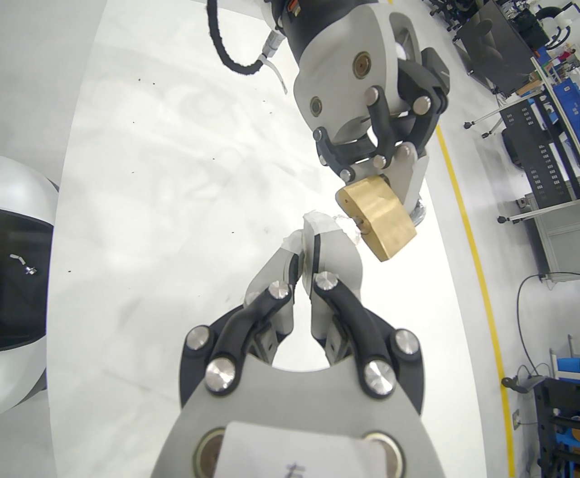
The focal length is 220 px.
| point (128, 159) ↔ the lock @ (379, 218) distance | 0.294 m |
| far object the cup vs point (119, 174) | not in this picture |
